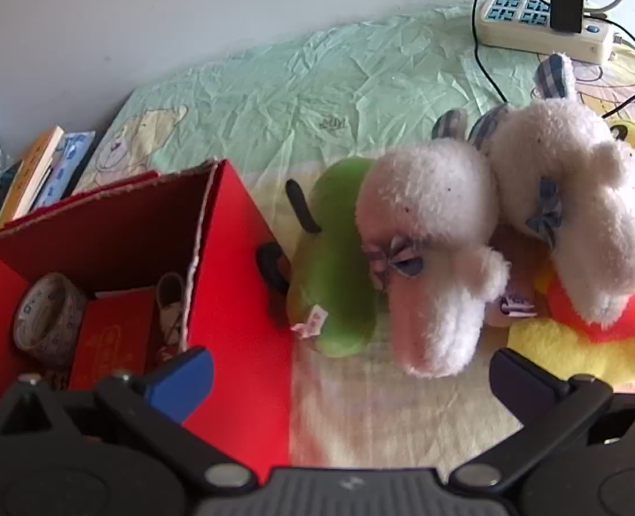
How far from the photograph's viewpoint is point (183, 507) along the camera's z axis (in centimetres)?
5.2

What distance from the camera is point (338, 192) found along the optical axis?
0.264 metres

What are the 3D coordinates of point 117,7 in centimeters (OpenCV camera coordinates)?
(-33.1, -39.5, 54.5)

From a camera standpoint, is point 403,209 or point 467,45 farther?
point 467,45

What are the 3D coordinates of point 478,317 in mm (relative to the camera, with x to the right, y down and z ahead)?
(77, 29, 193)

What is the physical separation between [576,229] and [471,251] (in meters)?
0.050

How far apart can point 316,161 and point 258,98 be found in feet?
0.539

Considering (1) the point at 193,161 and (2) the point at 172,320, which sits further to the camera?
(1) the point at 193,161

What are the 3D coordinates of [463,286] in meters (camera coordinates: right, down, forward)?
(0.067, 0.013, 0.190)

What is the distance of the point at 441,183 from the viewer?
0.629ft

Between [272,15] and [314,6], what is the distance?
0.066 meters

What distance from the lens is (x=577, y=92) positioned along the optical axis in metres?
0.357

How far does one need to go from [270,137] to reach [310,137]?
4.9 centimetres

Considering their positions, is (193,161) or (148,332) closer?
(148,332)

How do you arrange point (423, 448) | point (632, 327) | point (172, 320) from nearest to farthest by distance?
point (632, 327) → point (423, 448) → point (172, 320)

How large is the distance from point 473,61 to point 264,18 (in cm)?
32.2

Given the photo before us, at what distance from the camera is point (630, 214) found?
143 millimetres

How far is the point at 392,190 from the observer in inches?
7.93

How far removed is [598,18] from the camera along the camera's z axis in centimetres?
36.0

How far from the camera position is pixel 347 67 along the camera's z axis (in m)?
0.493

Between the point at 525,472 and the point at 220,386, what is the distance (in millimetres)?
165

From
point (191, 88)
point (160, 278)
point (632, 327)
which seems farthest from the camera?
point (191, 88)

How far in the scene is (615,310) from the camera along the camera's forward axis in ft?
0.539
